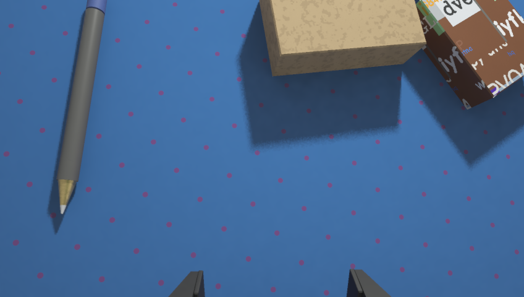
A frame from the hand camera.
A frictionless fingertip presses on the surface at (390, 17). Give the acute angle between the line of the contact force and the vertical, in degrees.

0°

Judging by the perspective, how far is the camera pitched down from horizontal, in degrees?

75°

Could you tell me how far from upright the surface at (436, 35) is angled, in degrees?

0°

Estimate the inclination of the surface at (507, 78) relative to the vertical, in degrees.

90°

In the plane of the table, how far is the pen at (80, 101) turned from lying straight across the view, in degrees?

88°

